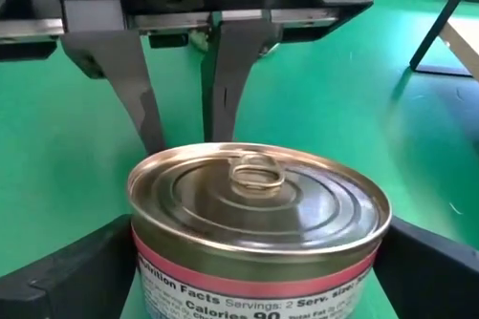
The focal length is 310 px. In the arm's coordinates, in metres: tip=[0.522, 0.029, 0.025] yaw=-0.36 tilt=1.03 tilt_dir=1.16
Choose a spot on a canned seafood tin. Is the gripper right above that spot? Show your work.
Canned seafood tin: at (259, 220)
Going straight down, the gripper lands at: (252, 225)
Offset right in the picture ≈ -0.004 m
Offset up in the picture ≈ -0.013 m
Picture right, in the arm's axes = (cos(yaw), sin(yaw)) = (cos(-0.36), sin(-0.36)) = (0.936, -0.352)
Picture up, in the arm's axes = (-sin(yaw), cos(yaw)) = (0.352, 0.936)
Move = offset right × picture right + offset up × picture up = -0.004 × (0.936, -0.352) + (-0.013) × (0.352, 0.936) = (-0.008, -0.011) m
Target = tip + move = (0.522, 0.029) + (-0.008, -0.011) = (0.514, 0.018) m
Distance to move = √((-0.008)² + (-0.011)²) = 0.014 m
Lined up (within 0.02 m)? 0.014 < 0.02, so yes
